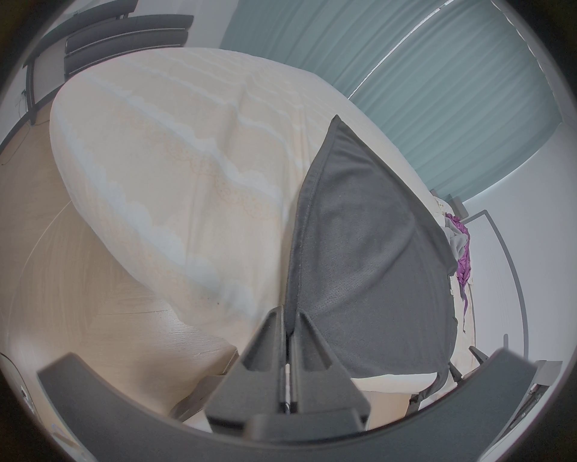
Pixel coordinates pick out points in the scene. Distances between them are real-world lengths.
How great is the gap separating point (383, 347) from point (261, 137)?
0.269 meters

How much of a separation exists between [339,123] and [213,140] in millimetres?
312

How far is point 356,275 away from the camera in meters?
0.149

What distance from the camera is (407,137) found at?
112.0cm

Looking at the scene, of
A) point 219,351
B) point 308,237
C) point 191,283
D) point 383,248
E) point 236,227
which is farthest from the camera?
point 219,351

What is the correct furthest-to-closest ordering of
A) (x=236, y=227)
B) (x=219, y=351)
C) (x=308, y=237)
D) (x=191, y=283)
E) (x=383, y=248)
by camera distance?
(x=219, y=351) → (x=383, y=248) → (x=308, y=237) → (x=236, y=227) → (x=191, y=283)

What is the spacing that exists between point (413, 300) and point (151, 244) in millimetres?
320

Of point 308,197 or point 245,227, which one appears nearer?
point 245,227

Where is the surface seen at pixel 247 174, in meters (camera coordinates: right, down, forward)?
(-0.034, -0.047, 0.123)

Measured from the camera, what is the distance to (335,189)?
191mm

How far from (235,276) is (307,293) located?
0.058 meters

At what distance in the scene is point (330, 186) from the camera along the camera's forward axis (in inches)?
7.40

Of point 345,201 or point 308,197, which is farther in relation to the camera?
point 345,201

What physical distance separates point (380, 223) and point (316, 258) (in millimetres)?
145

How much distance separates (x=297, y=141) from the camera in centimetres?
18.6

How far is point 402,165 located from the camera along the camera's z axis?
2.131 feet

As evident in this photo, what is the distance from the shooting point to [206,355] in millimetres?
338

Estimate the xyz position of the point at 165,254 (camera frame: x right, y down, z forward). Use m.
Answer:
(-0.074, 0.014, 0.078)

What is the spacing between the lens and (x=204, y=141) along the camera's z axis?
113 mm

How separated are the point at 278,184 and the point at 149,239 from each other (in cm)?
10.7

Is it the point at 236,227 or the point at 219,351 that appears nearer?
the point at 236,227

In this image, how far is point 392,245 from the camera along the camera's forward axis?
0.203 m

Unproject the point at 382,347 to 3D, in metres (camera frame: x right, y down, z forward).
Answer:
(0.104, 0.127, 0.130)
